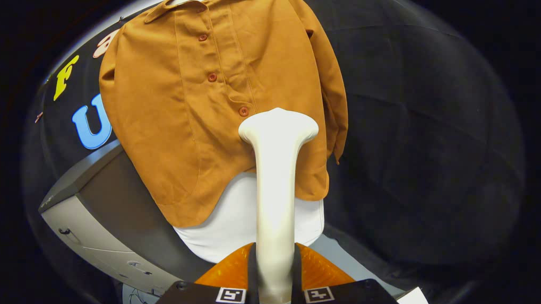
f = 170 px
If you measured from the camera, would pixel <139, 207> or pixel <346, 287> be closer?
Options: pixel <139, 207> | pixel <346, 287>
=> pixel <346, 287>
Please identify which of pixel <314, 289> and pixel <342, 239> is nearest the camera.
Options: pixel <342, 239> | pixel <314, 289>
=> pixel <314, 289>
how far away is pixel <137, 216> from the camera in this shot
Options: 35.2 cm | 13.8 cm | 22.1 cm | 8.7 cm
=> 22.1 cm
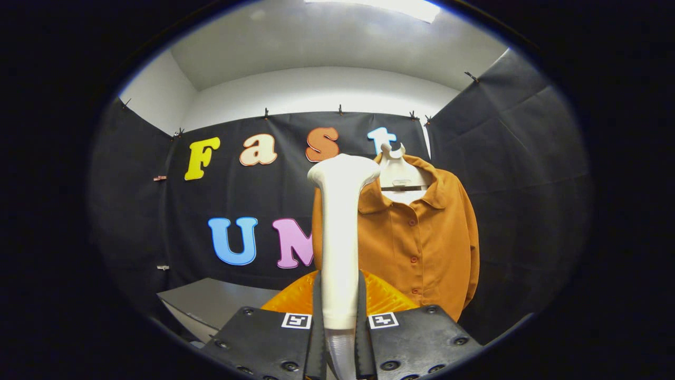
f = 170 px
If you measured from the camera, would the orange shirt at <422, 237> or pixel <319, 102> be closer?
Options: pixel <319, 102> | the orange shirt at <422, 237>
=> the orange shirt at <422, 237>
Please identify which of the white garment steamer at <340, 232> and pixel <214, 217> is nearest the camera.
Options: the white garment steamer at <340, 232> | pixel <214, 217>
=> the white garment steamer at <340, 232>
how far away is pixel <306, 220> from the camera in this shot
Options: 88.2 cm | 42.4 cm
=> 88.2 cm
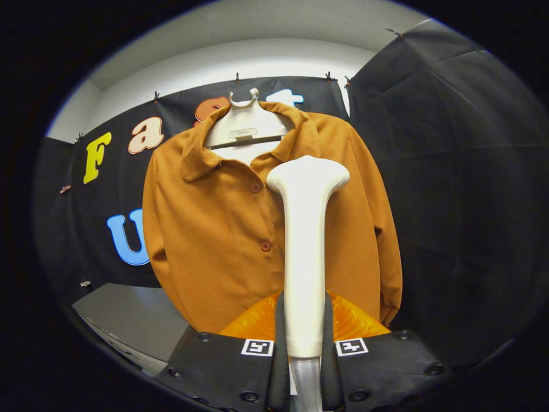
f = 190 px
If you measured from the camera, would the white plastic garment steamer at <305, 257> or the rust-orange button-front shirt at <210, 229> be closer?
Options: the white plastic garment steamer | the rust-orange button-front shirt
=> the white plastic garment steamer
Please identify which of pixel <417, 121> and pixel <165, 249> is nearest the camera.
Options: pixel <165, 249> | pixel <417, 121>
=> pixel <165, 249>
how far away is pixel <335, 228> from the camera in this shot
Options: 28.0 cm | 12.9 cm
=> 28.0 cm
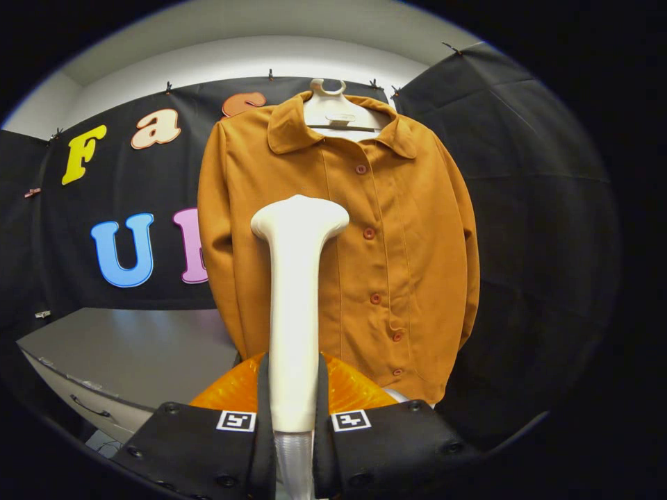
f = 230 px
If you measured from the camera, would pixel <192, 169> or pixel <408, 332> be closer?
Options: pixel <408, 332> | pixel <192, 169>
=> pixel <408, 332>
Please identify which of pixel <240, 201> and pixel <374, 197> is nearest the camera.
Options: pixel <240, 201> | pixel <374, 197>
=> pixel <240, 201>
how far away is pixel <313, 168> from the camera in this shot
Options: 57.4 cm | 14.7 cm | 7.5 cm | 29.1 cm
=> 29.1 cm
